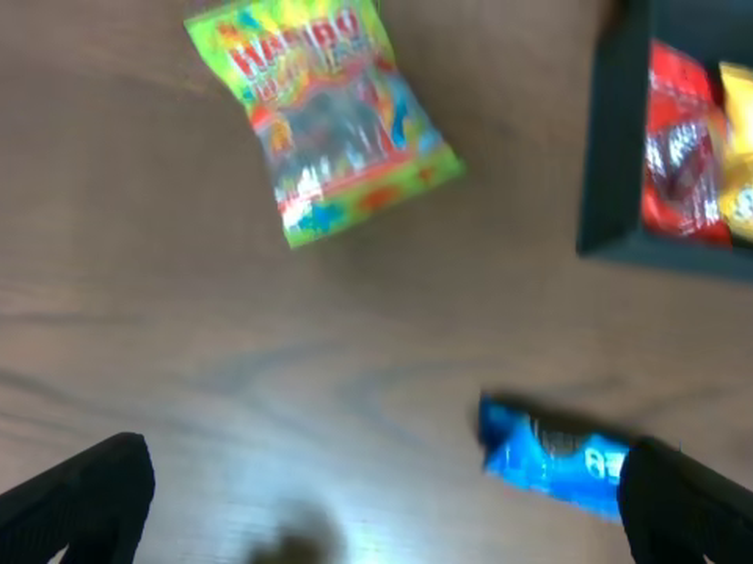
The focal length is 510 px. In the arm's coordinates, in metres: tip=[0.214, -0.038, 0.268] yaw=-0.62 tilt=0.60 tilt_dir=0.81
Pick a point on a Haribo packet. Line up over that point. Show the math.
Haribo packet: pixel (300, 55)
Where the gripper would land: (343, 382)
Offset right in the image ≈ -0.036 m
Offset up in the image ≈ 0.235 m
Image right, in the arm's axes = (cos(yaw), sin(yaw)) = (cos(-0.62), sin(-0.62)) = (0.814, -0.581)
Image up, in the arm's axes = (-sin(yaw), cos(yaw)) = (0.581, 0.814)
Move = offset right × image right + offset up × image up = -0.036 × (0.814, -0.581) + 0.235 × (0.581, 0.814) = (0.107, 0.212) m
New position = tip + move = (0.214, -0.038) + (0.107, 0.212) = (0.321, 0.174) m
Distance to move = √(0.107² + 0.212²) = 0.237 m
Lined up before moving (within 0.02 m)? 0.237 ≥ 0.02, so no
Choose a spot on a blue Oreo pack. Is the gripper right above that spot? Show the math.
Blue Oreo pack: pixel (557, 462)
Where the gripper would land: (343, 382)
Offset right in the image ≈ 0.141 m
Offset up in the image ≈ -0.051 m
Image right, in the arm's axes = (cos(yaw), sin(yaw)) = (cos(-0.62), sin(-0.62)) = (0.814, -0.581)
Image up, in the arm's axes = (-sin(yaw), cos(yaw)) = (0.581, 0.814)
Move = offset right × image right + offset up × image up = 0.141 × (0.814, -0.581) + (-0.051) × (0.581, 0.814) = (0.085, -0.123) m
New position = tip + move = (0.214, -0.038) + (0.085, -0.123) = (0.299, -0.161) m
Distance to move = √(0.085² + (-0.123)²) = 0.150 m
Lined up (within 0.02 m)? 0.150 ≥ 0.02, so no
